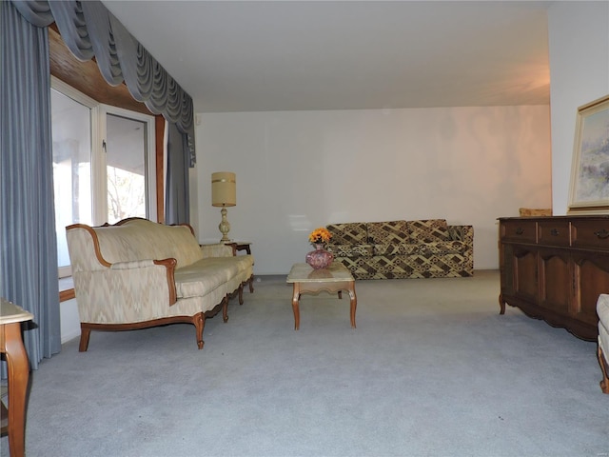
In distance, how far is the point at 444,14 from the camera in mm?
3324

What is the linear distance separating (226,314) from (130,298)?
98cm

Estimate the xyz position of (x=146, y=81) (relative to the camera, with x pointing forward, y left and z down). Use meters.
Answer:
(3.69, 1.50, -1.39)

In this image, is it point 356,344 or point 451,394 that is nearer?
point 451,394

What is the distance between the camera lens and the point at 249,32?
354 centimetres

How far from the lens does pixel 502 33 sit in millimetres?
3721

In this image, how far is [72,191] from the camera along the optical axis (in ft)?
12.8

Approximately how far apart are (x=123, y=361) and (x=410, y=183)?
5088 millimetres

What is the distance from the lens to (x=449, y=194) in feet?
20.8

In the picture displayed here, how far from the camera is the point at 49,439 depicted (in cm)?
150

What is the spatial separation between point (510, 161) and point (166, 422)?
639 cm

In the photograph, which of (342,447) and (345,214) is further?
(345,214)

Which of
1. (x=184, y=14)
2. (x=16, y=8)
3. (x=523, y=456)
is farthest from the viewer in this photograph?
(x=184, y=14)

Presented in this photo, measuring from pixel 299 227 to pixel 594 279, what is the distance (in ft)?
14.4

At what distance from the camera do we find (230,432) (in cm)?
152

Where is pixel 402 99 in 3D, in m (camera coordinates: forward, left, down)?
(5.77, -1.46, -1.91)

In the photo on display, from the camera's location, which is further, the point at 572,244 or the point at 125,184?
the point at 125,184

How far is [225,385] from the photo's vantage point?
1.98 meters

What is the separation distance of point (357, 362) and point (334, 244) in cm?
362

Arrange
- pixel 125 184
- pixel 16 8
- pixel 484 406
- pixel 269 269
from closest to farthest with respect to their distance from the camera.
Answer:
pixel 484 406, pixel 16 8, pixel 125 184, pixel 269 269

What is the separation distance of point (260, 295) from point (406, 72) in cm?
317

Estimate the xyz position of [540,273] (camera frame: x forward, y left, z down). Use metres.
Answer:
(2.87, -1.73, 0.33)

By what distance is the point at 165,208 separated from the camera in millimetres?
4793
